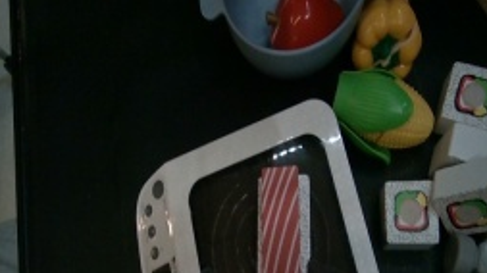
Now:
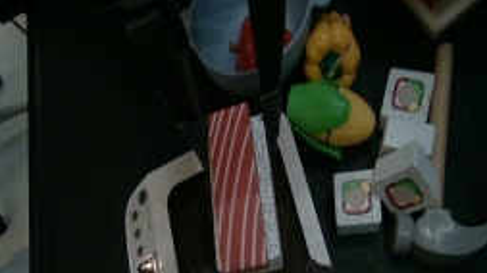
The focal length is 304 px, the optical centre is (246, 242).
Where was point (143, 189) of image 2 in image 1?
[158, 180]
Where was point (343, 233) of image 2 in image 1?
[390, 249]
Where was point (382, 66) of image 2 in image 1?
[438, 56]
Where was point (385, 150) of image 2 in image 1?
[450, 161]
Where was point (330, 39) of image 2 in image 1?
[390, 20]
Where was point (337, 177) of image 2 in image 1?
[389, 186]
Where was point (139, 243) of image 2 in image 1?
[154, 243]
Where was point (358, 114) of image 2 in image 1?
[418, 114]
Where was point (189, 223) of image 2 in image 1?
[215, 227]
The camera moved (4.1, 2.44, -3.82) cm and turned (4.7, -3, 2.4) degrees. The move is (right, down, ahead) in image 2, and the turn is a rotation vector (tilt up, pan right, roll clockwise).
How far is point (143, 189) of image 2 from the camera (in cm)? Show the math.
In image 1: (158, 180)
Lens distortion: small, but non-square pixels can throw off triangulation
Depth by eye: about 30.3 cm
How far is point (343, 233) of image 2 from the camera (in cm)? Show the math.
In image 1: (390, 249)
Lens distortion: small
Without the rotation = (390, 249) rotated by (-4.7, 3, -2.4) degrees = (411, 268)
Disparity in x = 411 - 343 = 68 px
Pixels from centre = 411 - 246 = 165 px
Depth = (focal length * move right - pixels from centre * move ahead) / disparity = (304 * 4.1 - 165 * (-3.82)) / 68 = (1246.4 - (-630.3)) / 68 = 1876.7 / 68 = 27.6 cm
